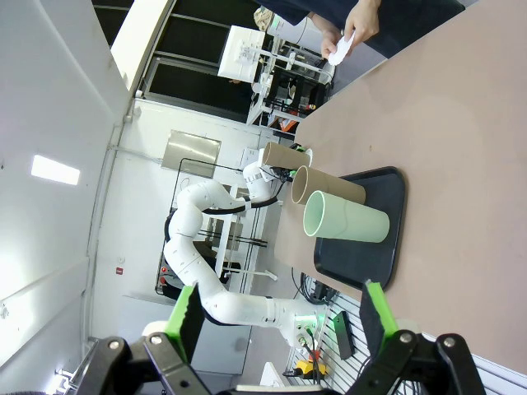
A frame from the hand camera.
Does the cup located at x=332, y=217 fit in 3 centimeters of space side to side?
A. Yes
B. No
B
How far into the scene is the cup located at x=332, y=217, counting from the camera?
A. 24.4 centimeters
B. 51.1 centimeters
C. 107.0 centimeters
D. 11.6 centimeters
B
I'm wondering how far the bright strip ceiling light located at x=44, y=168 is from the cup located at x=332, y=217.
A. 269.8 centimeters
B. 143.3 centimeters
A
